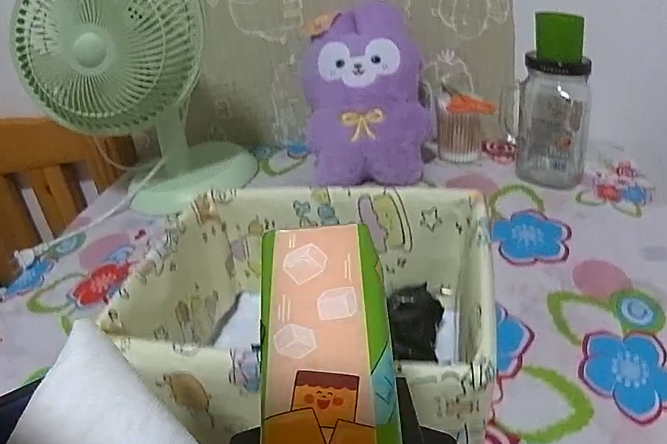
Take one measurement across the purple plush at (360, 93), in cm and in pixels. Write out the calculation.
True size ≈ 12.2 cm
Edge pixels: (306, 97), (417, 90)
Size in pixels = √((417 - 306)² + (97 - 90)²) = 111 px
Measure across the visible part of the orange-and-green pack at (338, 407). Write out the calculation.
True size ≈ 2.2 cm
Edge pixels: (261, 409), (396, 407)
Size in pixels = √((396 - 261)² + (409 - 407)²) = 135 px
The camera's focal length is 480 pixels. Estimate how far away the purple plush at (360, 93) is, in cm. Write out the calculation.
Depth = focal length · true size / size in pixels = 480 · 12.2 / 111 = 52.8 cm
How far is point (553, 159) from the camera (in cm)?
45.4
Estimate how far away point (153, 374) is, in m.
0.21
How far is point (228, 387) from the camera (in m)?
0.20
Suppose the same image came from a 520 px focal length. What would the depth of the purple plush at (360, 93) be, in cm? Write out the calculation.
Depth = focal length · true size / size in pixels = 520 · 12.2 / 111 = 57.2 cm
